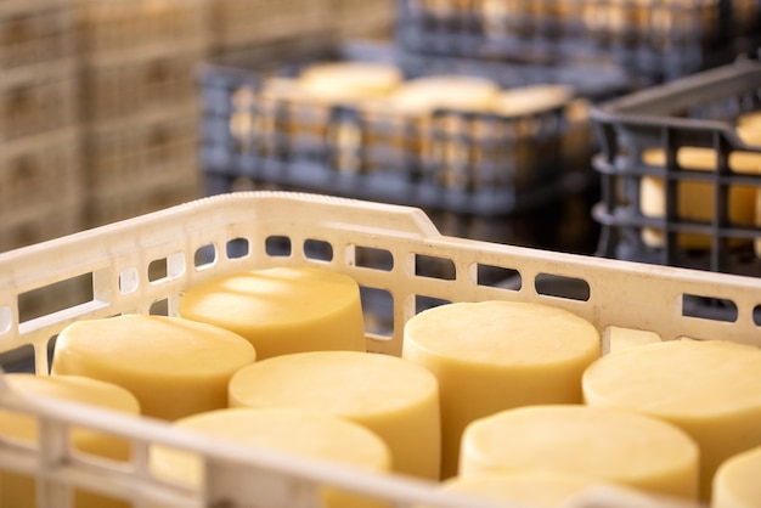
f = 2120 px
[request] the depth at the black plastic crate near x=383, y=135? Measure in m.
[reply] About 2.499 meters
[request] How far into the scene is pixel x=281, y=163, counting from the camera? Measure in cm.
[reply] About 254.0 centimeters
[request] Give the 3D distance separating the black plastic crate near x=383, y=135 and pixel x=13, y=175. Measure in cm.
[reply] About 76.3 centimeters
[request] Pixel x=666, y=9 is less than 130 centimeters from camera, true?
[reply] No
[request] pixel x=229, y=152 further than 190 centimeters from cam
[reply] Yes
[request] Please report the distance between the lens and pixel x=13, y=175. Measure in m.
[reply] About 3.048 meters
